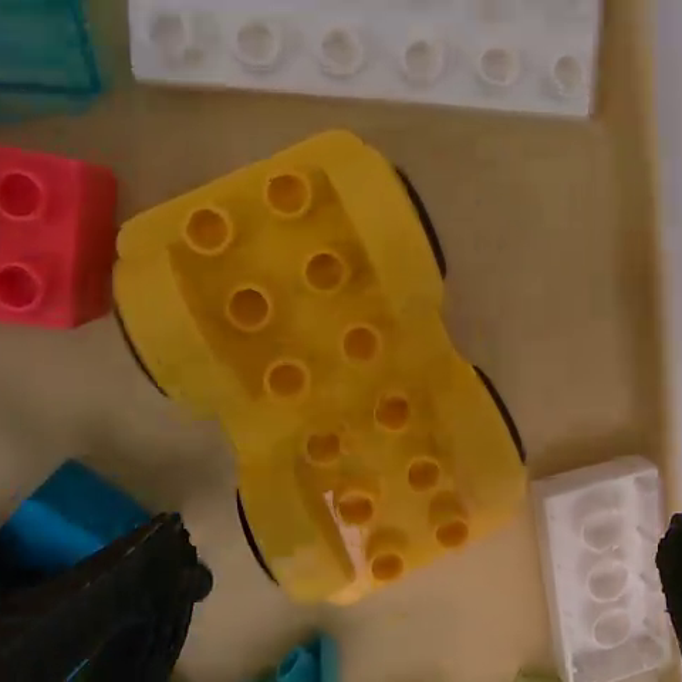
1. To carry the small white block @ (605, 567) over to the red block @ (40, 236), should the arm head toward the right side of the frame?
no
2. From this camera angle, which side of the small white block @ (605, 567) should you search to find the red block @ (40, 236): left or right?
left
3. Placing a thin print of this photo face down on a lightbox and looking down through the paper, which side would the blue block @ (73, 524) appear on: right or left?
right
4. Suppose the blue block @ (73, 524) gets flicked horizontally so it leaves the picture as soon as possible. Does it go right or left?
left
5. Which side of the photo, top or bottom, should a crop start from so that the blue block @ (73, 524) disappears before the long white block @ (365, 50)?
bottom
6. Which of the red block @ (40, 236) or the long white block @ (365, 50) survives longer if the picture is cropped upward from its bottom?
the long white block
